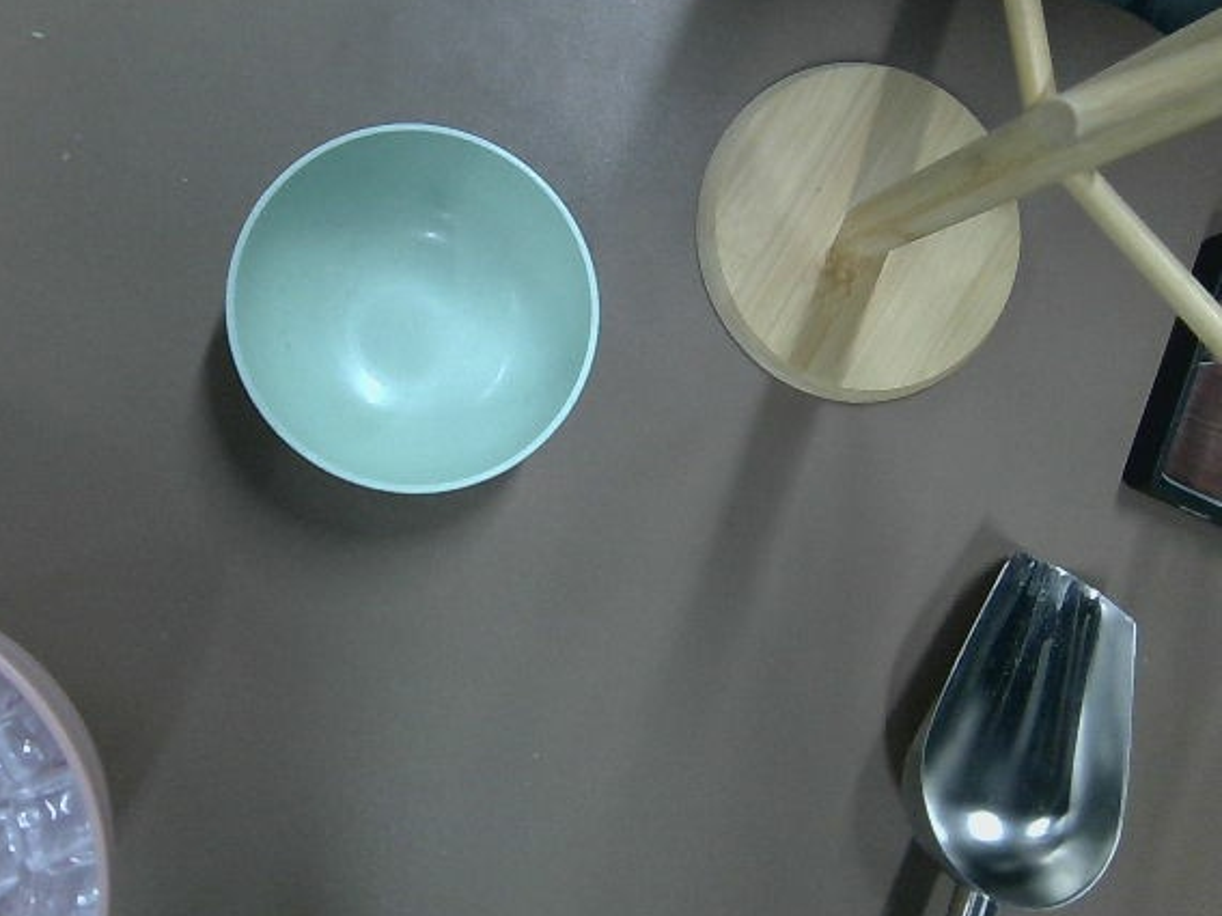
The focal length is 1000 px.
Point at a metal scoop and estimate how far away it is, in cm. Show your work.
Location: (1014, 783)
Edges: (1005, 902), (1033, 558)
Size in the image = sqrt((1033 - 1005)**2 + (902 - 558)**2) = 345 px
True size ~ 14.4 cm
Depth = focal length * true size / size in the image = 1000 * 14.4 / 345 = 41.7 cm
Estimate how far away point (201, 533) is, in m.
0.40
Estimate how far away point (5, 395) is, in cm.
39.0
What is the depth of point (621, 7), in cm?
43.4
